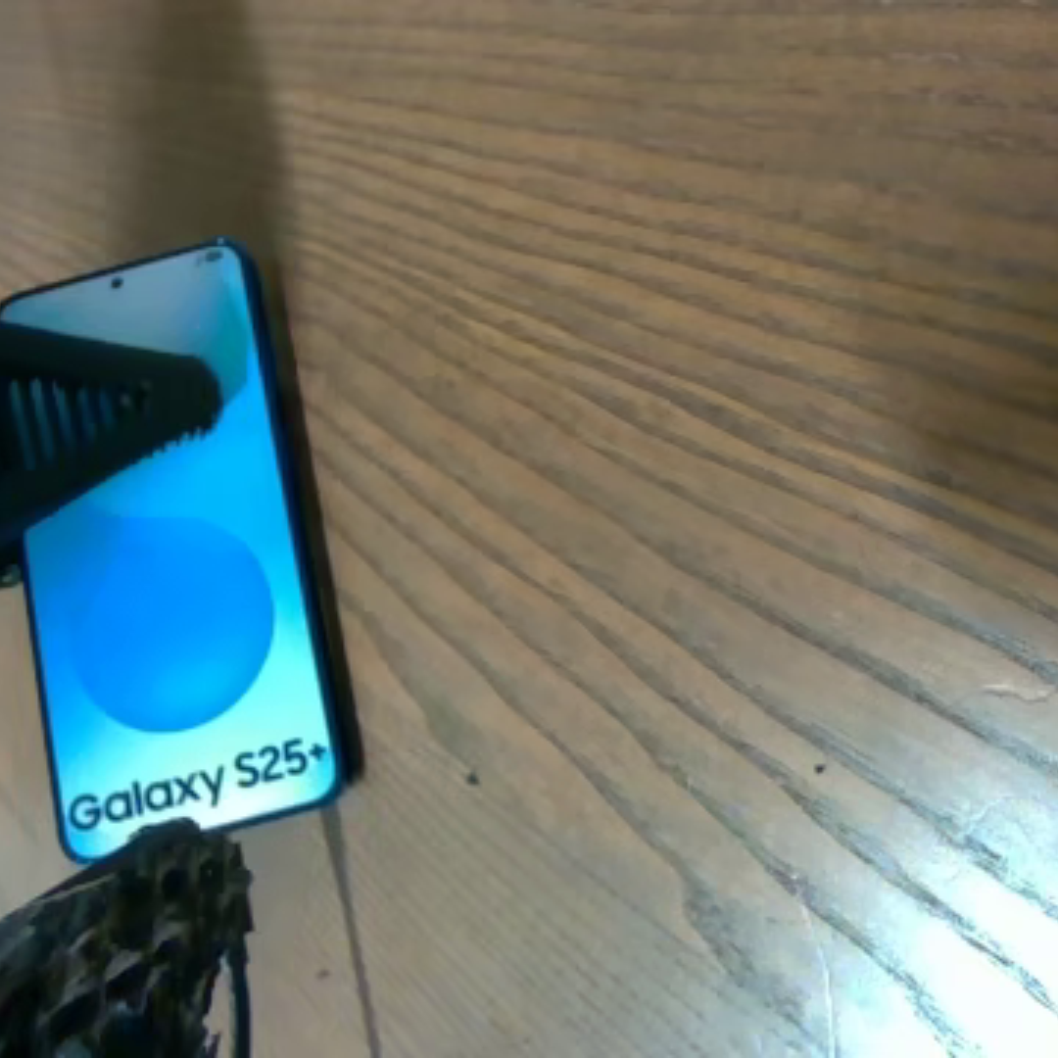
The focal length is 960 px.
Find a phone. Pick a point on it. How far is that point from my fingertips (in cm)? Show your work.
Where the fingertips would meet: at (659, 874), depth ≈ 9.5 cm
Phone: at (189, 686), depth ≈ 25.1 cm
Forward = object depth - fingertip depth = 25.1 - 9.5 = 15.6 cm
Right of the fingertips ≈ -12.5 cm
Down from the fingertips ≈ 0.8 cm
Straight-line distance = √(forward² + right² + down²) = √(15.6² + (-12.5)² + 0.8²) = 20.0 cm
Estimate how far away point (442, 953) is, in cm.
22.3
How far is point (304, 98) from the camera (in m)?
0.262
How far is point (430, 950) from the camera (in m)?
0.225
